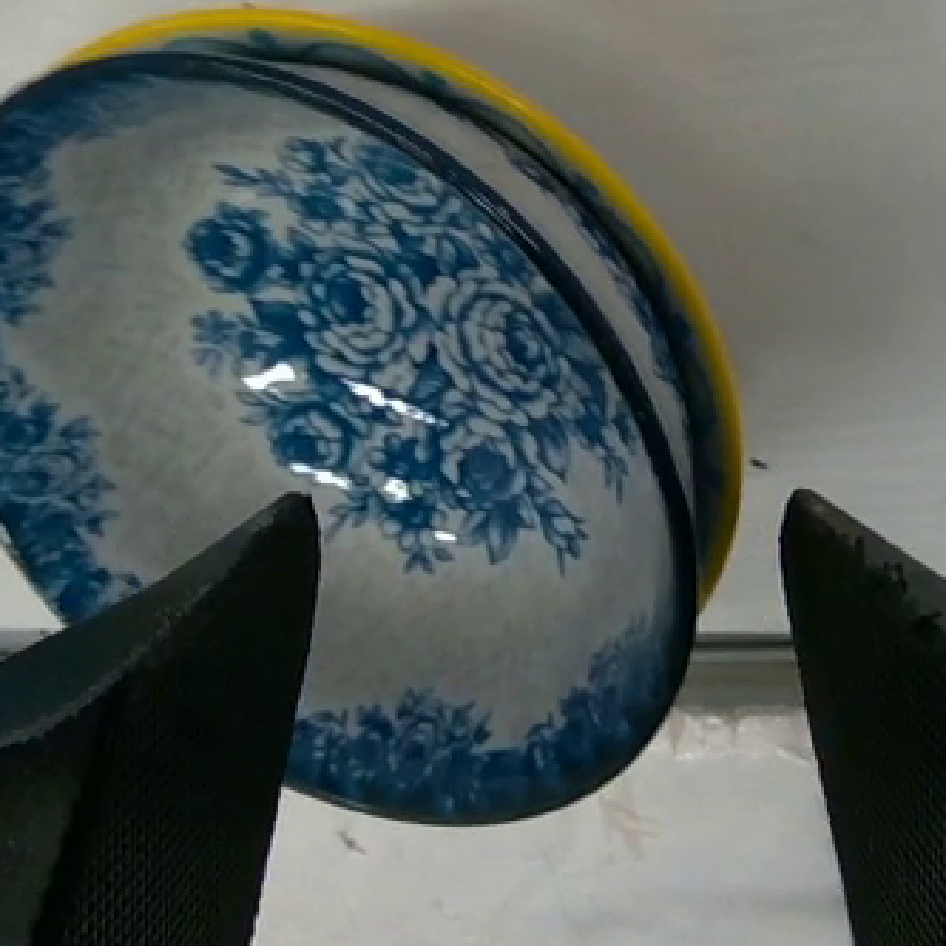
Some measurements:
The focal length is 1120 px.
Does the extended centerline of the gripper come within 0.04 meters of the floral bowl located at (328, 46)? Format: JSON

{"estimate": false}

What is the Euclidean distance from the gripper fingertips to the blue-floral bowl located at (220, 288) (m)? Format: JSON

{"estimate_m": 0.067}

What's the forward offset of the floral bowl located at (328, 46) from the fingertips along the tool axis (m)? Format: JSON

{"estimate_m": 0.034}

